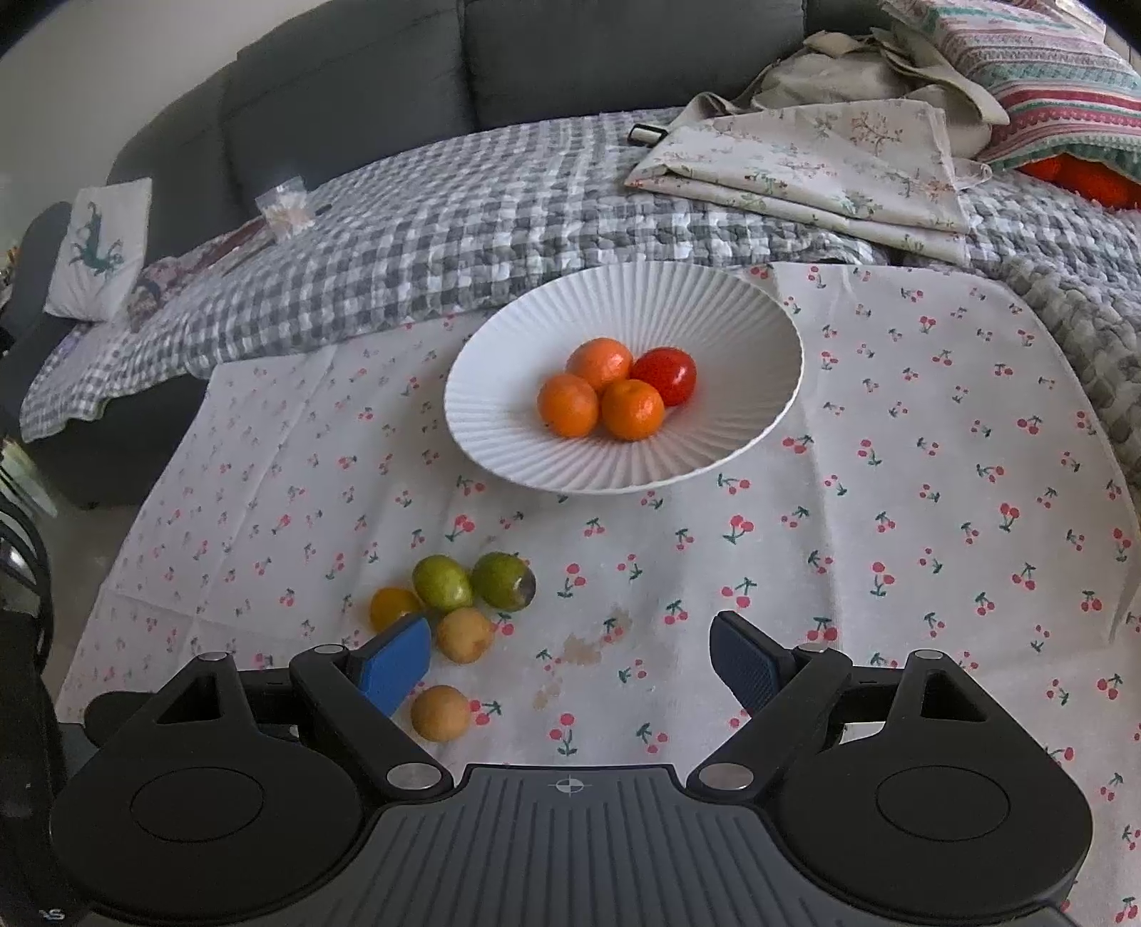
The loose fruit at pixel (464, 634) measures 2.6 cm across.
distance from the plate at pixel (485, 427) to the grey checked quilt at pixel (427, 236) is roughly 26.6 cm
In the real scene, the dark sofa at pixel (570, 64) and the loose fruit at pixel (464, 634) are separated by 85.4 cm, point to point.
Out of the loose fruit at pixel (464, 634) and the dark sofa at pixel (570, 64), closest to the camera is the loose fruit.
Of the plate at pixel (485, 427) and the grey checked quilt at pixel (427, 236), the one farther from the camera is the grey checked quilt.
